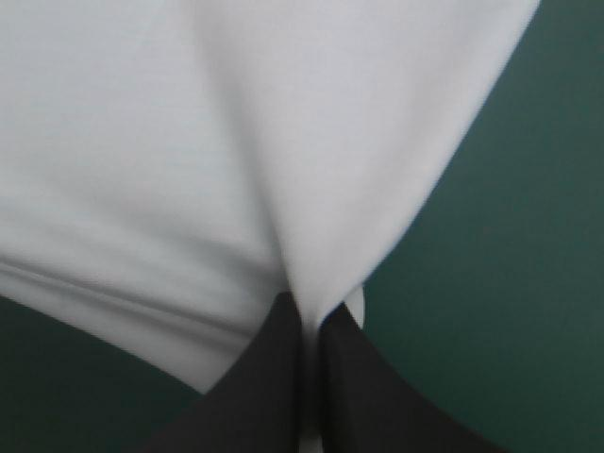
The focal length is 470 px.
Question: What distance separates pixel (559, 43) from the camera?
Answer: 8.5 inches

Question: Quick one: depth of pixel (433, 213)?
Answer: 8.4 inches

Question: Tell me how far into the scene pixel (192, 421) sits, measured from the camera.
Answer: 2.6 inches

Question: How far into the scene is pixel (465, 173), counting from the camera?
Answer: 8.4 inches

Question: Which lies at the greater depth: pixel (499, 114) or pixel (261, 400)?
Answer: Pixel (499, 114)

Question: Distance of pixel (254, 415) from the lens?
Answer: 2.7 inches

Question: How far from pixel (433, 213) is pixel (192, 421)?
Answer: 6.6 inches

